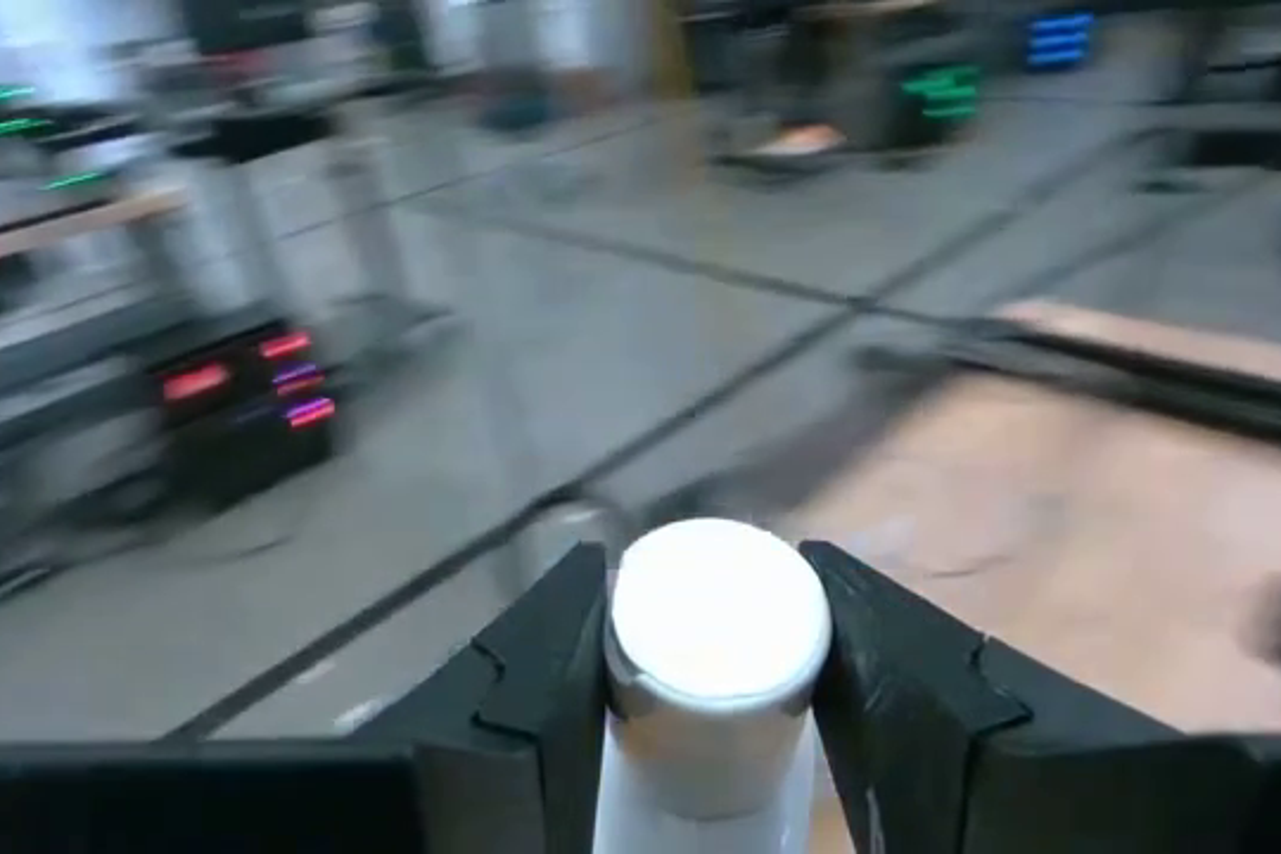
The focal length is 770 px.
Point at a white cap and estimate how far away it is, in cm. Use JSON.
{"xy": [717, 648], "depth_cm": 8.7}
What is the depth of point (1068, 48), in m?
4.76
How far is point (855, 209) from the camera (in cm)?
402.8
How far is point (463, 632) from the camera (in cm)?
174.0
